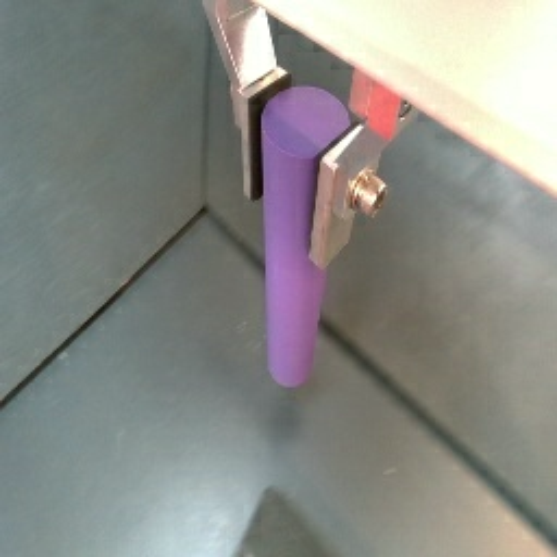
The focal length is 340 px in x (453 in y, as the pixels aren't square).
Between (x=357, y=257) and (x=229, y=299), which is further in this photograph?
(x=229, y=299)

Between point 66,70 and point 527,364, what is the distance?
41.7cm

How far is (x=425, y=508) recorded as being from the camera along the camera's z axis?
0.833 feet

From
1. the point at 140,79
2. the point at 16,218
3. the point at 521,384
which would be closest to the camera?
the point at 521,384

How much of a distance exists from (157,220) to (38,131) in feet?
0.379

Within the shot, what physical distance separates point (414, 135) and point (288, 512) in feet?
0.767

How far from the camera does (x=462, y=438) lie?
26.3 centimetres

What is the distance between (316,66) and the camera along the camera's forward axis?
31.5 cm

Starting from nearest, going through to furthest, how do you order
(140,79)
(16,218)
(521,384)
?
(521,384) < (16,218) < (140,79)

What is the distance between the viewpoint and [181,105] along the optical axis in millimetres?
362

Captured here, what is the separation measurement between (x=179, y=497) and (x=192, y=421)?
0.045m

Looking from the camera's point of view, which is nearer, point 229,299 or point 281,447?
point 281,447

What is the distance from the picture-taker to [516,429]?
246 millimetres

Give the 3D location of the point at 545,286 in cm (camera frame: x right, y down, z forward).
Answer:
(19.1, 0.3, 23.6)

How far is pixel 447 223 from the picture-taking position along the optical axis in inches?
10.43

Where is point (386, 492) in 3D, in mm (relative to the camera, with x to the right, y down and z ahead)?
(88, 122, 259)

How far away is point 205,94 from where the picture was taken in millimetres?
377

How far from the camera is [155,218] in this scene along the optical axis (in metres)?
0.352

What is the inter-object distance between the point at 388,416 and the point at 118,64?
0.347m

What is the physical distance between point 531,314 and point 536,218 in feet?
0.167

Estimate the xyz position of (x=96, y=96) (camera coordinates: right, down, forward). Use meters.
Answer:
(-0.164, -0.130, 0.316)

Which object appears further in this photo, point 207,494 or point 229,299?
point 229,299

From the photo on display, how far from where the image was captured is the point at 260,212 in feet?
1.136
